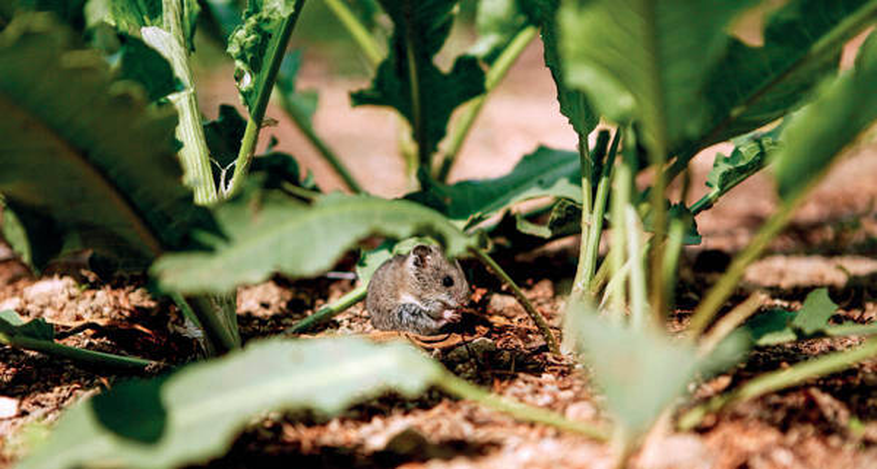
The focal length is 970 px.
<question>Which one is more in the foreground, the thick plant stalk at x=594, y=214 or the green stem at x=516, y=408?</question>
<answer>green stem</answer>
